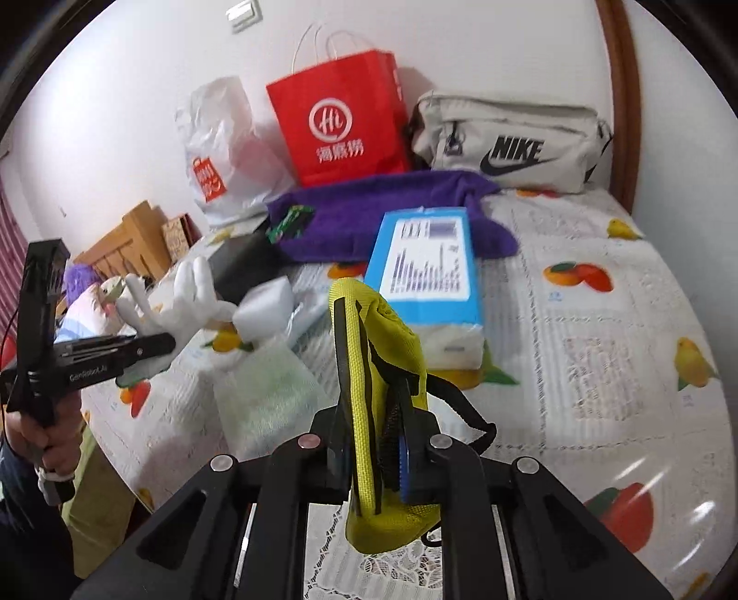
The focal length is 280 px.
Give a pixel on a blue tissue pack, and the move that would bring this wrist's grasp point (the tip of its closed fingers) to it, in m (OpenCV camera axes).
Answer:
(429, 263), offset (0.041, -0.075, 0.086)

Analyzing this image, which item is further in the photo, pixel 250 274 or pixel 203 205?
pixel 203 205

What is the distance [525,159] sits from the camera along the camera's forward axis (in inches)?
14.50

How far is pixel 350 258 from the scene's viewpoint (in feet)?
1.098

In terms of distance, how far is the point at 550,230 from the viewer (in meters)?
0.315

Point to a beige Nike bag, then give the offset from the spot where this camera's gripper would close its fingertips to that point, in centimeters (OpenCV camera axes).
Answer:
(508, 143), offset (21.5, -31.2, 23.5)

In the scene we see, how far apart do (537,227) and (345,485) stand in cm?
38.0

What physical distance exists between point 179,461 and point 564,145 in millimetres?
659

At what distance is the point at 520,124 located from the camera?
0.343m

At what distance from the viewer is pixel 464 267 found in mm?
205

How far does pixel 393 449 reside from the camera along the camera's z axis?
0.276 ft

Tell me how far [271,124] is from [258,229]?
33.9 cm

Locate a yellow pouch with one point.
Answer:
[374,351]

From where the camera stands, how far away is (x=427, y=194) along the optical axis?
43.4 cm

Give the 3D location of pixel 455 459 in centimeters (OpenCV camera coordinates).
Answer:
(2.2, 3.9, 6.7)

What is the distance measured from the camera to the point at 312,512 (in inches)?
5.99

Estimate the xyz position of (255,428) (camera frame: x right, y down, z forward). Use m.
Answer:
(-0.086, 0.082, 0.179)

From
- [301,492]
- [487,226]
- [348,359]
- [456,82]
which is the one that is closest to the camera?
[301,492]

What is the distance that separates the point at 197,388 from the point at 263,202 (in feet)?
1.379

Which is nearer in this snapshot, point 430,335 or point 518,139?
point 430,335
